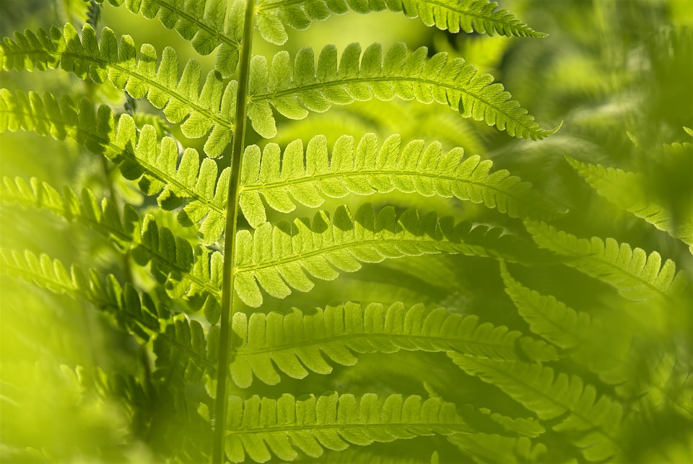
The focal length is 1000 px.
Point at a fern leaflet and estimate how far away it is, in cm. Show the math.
Pixel: (363, 337)
Edge pixels: (239, 343), (548, 346)
Span in the image = √((548 − 239)² + (346 − 343)²) = 309 px
Real span ≈ 9.0 cm
Distance from the camera = focal length × real span / span in the image = 1000 × 9.0 / 309 = 29.1 cm
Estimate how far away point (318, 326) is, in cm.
29.1
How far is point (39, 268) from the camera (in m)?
0.286
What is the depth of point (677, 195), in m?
0.312
